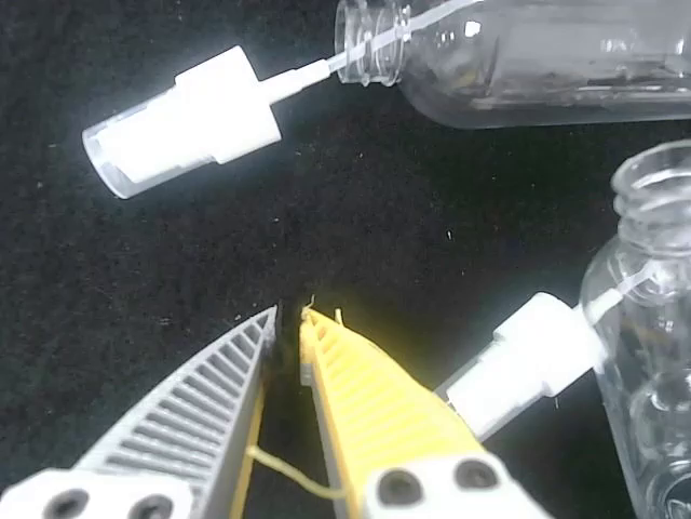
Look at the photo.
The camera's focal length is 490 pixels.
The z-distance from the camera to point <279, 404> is 13.1 centimeters.
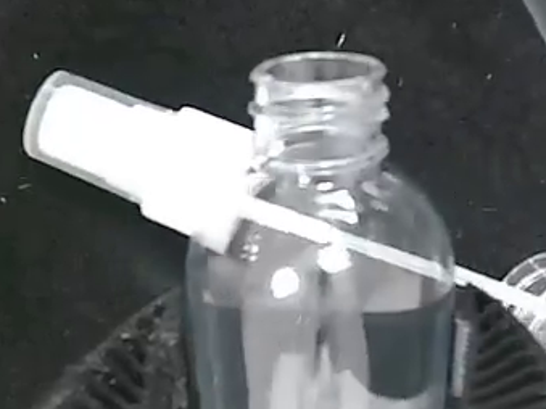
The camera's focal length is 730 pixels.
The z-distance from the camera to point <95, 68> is 14.4 centimeters.
